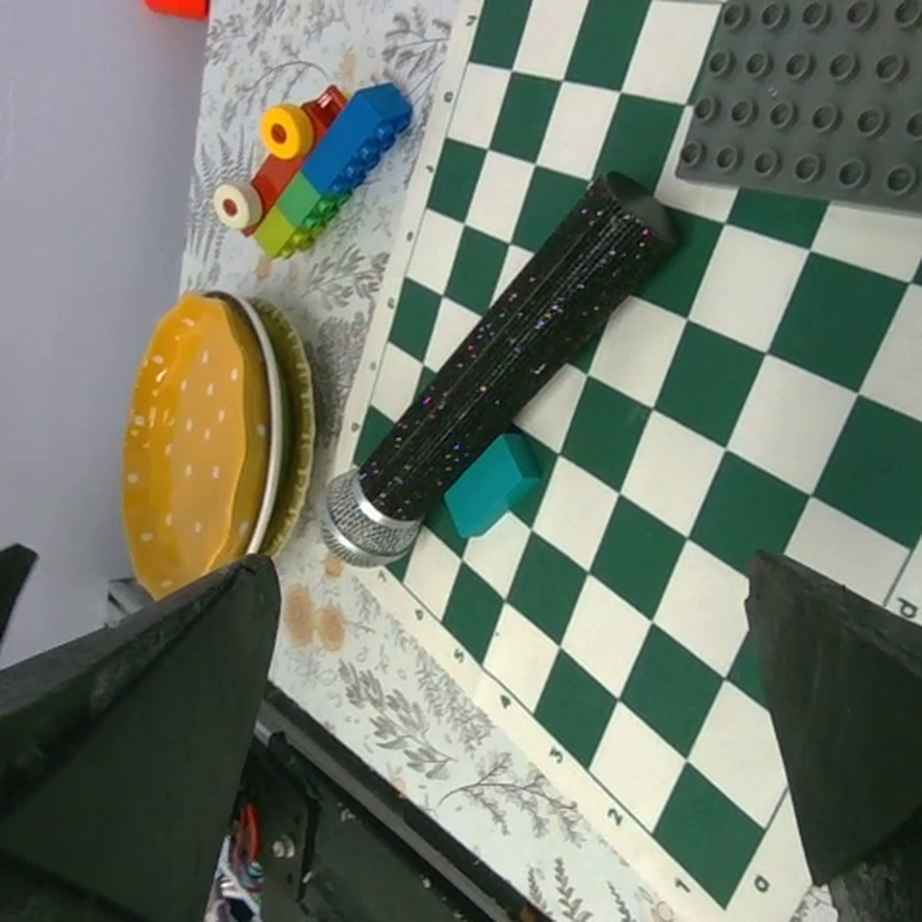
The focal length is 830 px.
Prompt: To slip past the dark grey studded plate at 871,104 without contact, should the gripper travel along the left or right part of the frame?
Response: left

Prompt: If the dark grey studded plate at 871,104 is the target, which direction of camera turn would worsen the aim, right or left?
Response: left

